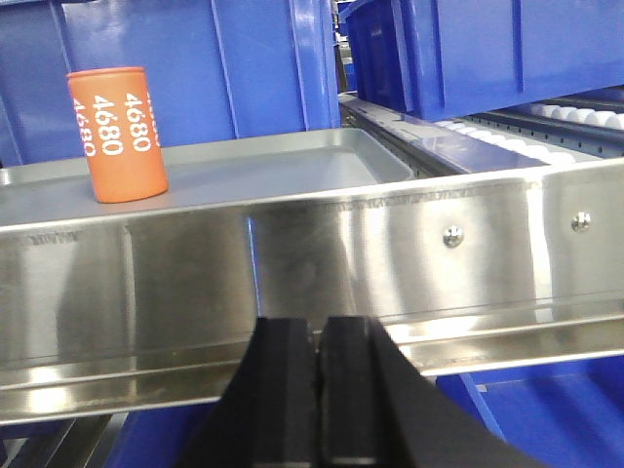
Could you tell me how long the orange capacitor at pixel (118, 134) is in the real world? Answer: 8.1 cm
